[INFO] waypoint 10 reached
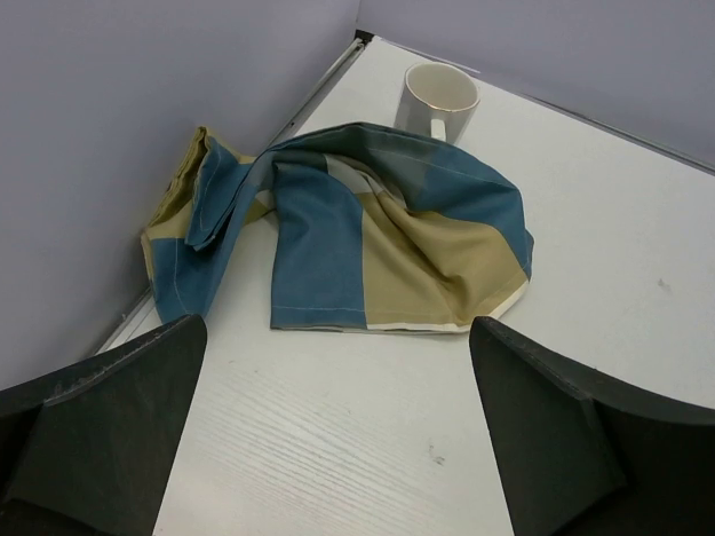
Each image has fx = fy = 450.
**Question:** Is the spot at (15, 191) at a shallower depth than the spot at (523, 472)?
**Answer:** no

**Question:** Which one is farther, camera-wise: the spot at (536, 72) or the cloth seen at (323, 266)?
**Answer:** the spot at (536, 72)

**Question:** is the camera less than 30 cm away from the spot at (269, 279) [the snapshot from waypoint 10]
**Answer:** no

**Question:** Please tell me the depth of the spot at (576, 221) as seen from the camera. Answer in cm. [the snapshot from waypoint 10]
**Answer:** 54.5 cm

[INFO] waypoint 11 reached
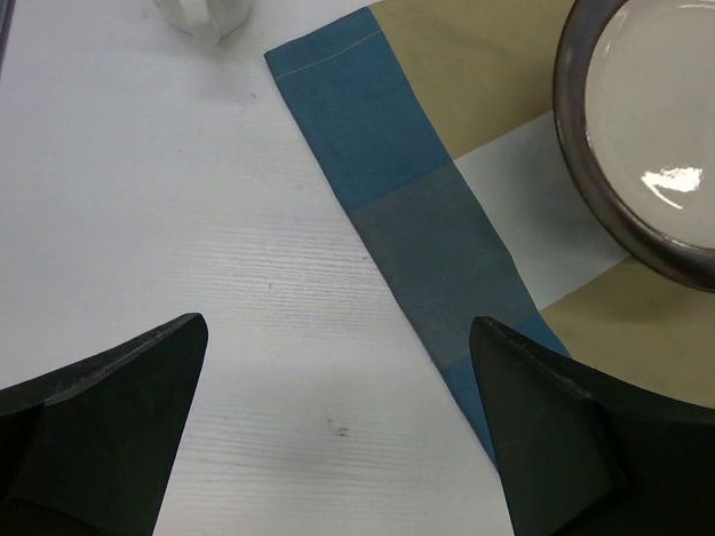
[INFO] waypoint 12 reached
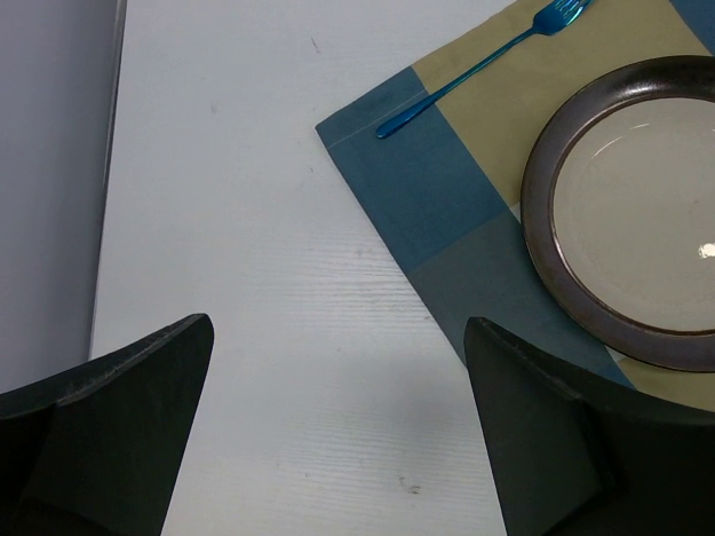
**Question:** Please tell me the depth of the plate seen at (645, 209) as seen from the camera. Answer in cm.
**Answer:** 32.7 cm

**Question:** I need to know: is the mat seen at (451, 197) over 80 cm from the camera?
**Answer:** no

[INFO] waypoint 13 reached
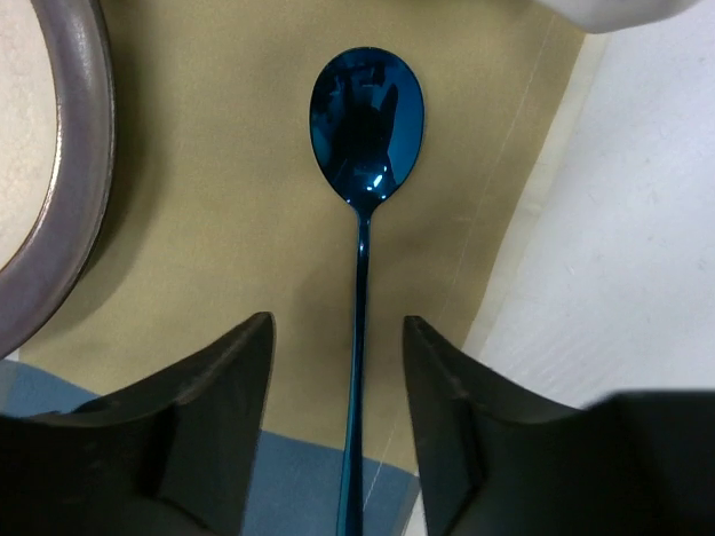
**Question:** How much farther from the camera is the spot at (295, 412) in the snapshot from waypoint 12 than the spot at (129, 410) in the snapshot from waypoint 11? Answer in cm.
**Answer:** 25.7 cm

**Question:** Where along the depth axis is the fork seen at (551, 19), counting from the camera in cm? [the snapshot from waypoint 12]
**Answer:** 36.3 cm

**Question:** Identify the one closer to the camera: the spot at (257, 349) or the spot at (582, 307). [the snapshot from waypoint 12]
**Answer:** the spot at (582, 307)

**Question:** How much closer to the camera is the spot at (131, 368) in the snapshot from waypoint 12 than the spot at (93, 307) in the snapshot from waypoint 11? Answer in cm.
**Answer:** 22.5 cm

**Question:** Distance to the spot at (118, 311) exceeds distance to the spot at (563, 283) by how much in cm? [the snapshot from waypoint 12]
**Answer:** 7.8 cm

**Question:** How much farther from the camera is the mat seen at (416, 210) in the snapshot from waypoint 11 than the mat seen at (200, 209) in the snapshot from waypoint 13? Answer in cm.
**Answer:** 18.2 cm

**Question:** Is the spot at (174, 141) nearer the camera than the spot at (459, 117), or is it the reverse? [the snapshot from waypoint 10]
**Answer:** the spot at (174, 141)

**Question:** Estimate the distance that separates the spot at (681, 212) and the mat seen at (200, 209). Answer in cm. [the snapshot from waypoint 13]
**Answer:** 18.2 cm

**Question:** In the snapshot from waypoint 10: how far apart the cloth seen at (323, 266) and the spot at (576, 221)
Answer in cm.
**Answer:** 32.5 cm

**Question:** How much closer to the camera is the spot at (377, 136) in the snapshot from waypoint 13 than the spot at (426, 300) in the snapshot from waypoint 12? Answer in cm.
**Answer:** 19.7 cm

